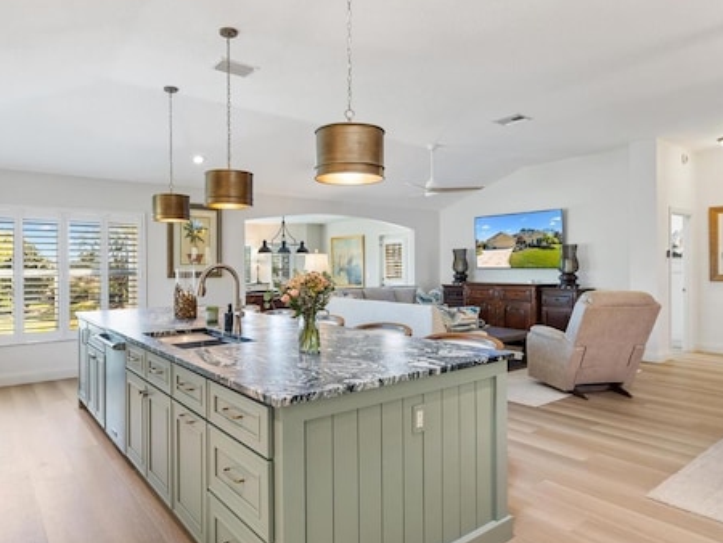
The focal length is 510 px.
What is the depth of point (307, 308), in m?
2.357
